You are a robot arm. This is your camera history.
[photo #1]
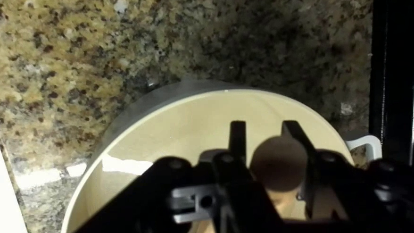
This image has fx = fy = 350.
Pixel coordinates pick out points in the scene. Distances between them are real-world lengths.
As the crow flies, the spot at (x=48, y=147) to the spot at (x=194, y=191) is 255 millimetres.
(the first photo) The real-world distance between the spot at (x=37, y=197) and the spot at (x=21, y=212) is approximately 22 millimetres.
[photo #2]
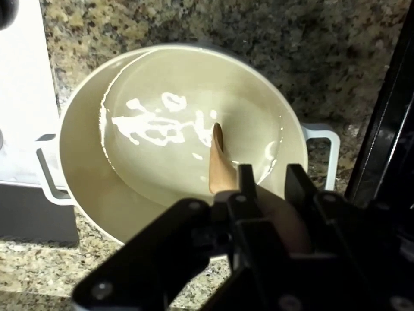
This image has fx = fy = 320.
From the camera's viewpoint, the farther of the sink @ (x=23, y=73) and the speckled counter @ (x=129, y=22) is the sink.
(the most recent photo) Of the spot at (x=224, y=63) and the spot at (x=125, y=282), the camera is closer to the spot at (x=125, y=282).
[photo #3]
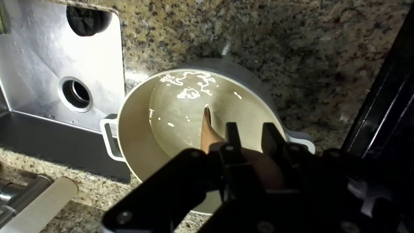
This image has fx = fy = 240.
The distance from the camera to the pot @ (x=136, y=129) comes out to 385 millimetres.
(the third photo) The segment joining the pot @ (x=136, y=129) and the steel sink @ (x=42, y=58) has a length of 472 millimetres.
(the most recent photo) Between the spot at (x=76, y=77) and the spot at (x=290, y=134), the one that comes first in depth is the spot at (x=290, y=134).
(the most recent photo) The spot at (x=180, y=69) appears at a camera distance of 277 millimetres.
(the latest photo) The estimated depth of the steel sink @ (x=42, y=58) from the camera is 656 millimetres.
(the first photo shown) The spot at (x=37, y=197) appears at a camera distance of 337 millimetres.
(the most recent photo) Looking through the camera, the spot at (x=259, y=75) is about 367 millimetres away.
